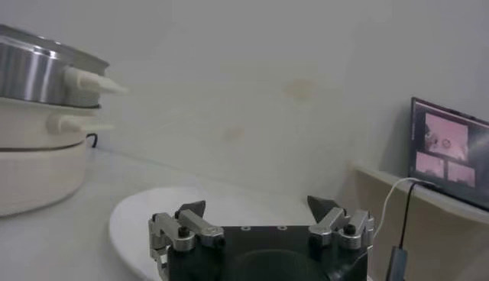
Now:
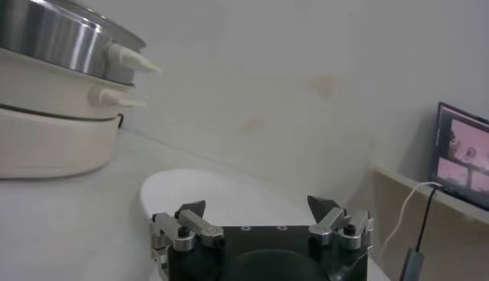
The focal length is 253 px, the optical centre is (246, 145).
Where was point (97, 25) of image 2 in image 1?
[51, 52]
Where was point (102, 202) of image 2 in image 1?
[71, 234]
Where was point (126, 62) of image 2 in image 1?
[85, 87]
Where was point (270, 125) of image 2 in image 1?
[250, 133]
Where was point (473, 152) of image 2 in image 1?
[447, 143]
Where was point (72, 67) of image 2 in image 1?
[27, 98]
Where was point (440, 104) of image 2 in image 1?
[413, 99]
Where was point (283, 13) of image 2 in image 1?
[253, 20]
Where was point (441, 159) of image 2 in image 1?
[418, 153]
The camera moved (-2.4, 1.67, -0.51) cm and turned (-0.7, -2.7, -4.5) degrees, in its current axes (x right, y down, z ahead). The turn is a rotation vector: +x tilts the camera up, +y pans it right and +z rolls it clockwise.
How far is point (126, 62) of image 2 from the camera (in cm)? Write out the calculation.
Same point in image 1: (85, 87)
Lens distortion: small
Without the rotation = (85, 87) rotated by (0.7, 2.7, 4.5) degrees = (106, 74)
Shift in x = 106 - 126 = -20 px
Pixels from centre = 106 - 246 = -140 px
Depth = (focal length * move right - pixels from centre * move ahead) / shift = (253 * (-2.4) - (-140) * (-0.51)) / (-20) = (-607.2 - 71.4) / (-20) = -678.6 / (-20) = 33.9 cm
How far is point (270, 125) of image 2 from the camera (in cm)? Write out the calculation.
Same point in image 1: (250, 133)
Lens distortion: small
Without the rotation = (250, 133) rotated by (0.7, 2.7, 4.5) degrees = (263, 131)
Shift in x = 263 - 270 = -7 px, too small to triangulate
Estimated depth ≈ 74.9 cm
